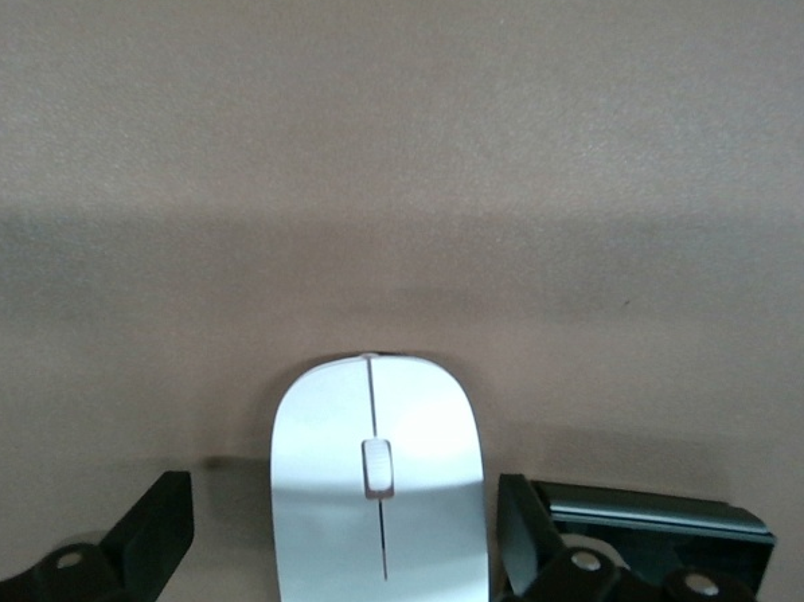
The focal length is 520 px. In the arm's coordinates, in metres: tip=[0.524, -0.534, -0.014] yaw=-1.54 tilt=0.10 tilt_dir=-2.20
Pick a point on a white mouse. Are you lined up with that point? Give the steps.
White mouse: pixel (377, 496)
Going straight down, the gripper lands at: (345, 505)
Offset right in the picture ≈ 0.009 m
Offset up in the picture ≈ 0.018 m
Picture right, in the arm's axes = (cos(yaw), sin(yaw)) = (cos(-1.54), sin(-1.54)) = (0.031, -1.000)
Picture up, in the arm's axes = (-sin(yaw), cos(yaw)) = (1.000, 0.031)
Move = offset right · picture right + offset up · picture up = 0.009 · (0.031, -1.000) + 0.018 · (1.000, 0.031) = (0.018, -0.008) m
Goal = tip + move = (0.524, -0.534) + (0.018, -0.008) = (0.542, -0.542) m
Length of the move = √(0.018² + (-0.008)²) = 0.01970 m
Lined up (within 0.02 m)? 0.01970 < 0.02, so yes
